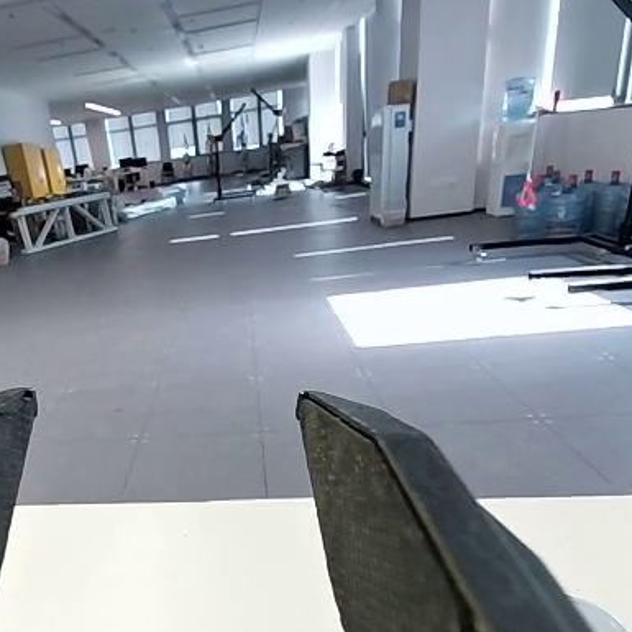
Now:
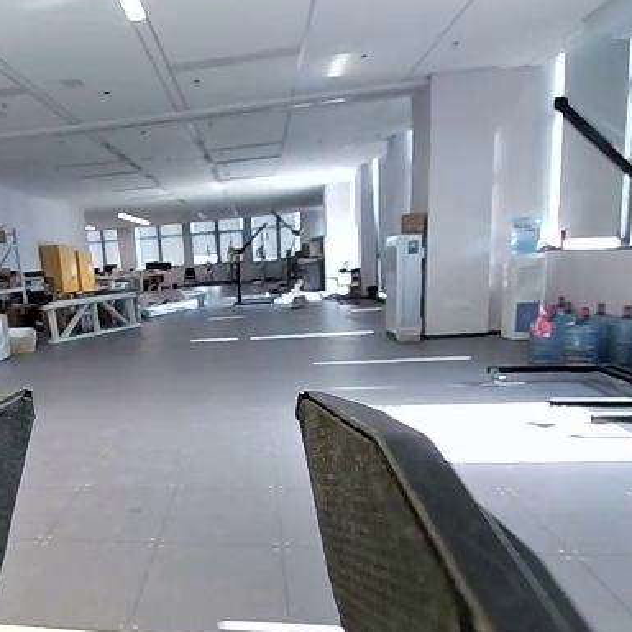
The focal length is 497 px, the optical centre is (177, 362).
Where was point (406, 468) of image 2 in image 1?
on the gripper
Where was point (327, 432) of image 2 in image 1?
on the gripper
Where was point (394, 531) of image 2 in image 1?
on the gripper
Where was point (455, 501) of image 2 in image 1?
on the gripper
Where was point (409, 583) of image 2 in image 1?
on the gripper
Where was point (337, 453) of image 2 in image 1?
on the gripper
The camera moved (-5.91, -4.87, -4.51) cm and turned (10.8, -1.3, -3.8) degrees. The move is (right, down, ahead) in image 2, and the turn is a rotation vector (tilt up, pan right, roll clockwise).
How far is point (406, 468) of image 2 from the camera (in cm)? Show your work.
In image 1: it moves with the camera, so can't triangulate
Depth: about 6.5 cm
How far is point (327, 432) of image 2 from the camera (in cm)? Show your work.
In image 1: it moves with the camera, so can't triangulate
Depth: about 8.6 cm
